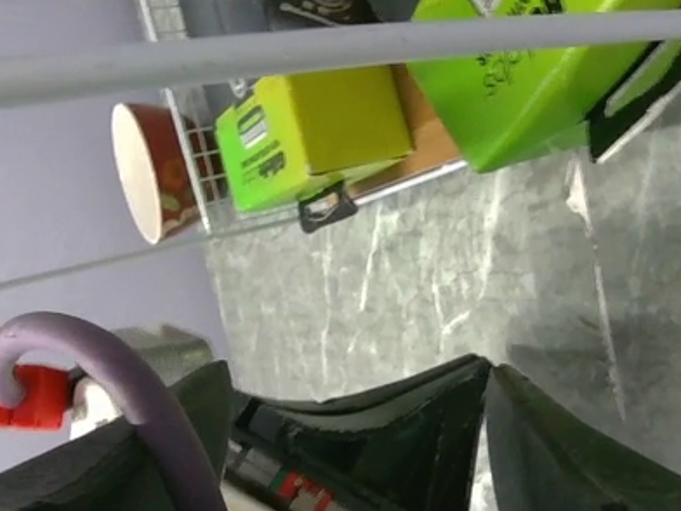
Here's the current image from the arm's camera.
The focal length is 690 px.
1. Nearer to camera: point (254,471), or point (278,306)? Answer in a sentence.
Weighing point (254,471) against point (278,306) for camera distance, the nearer is point (254,471).
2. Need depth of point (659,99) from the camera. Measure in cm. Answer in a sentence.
Measured from the camera, point (659,99) is 15.5 cm away.
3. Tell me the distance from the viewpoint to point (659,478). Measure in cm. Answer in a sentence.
The camera is separated from point (659,478) by 8.1 cm.
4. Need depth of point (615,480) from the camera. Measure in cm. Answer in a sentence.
Point (615,480) is at a depth of 8.0 cm.
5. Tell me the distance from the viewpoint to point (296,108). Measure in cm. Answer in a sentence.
Point (296,108) has a depth from the camera of 28.4 cm.
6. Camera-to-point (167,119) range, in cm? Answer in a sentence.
From the look of it, point (167,119) is 55.6 cm from the camera.
